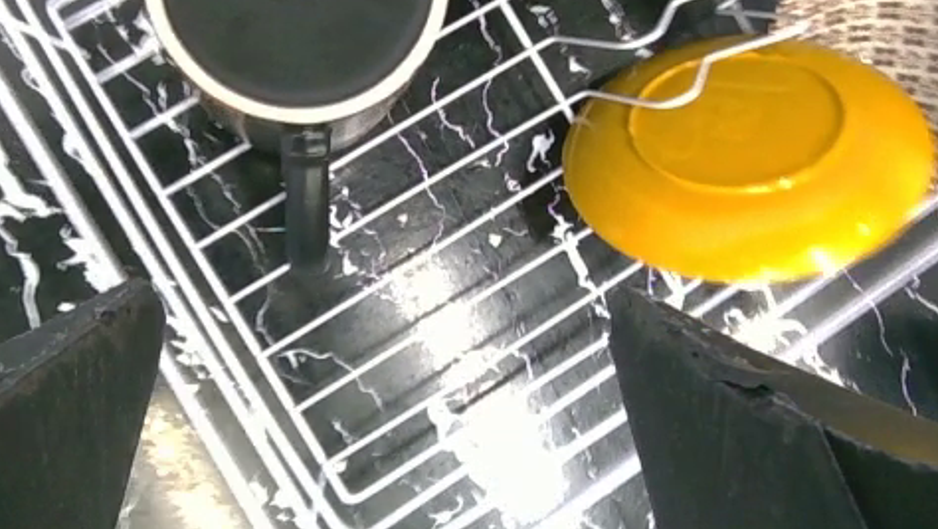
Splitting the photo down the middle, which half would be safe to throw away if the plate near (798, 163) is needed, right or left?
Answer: left
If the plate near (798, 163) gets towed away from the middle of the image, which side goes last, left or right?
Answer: left
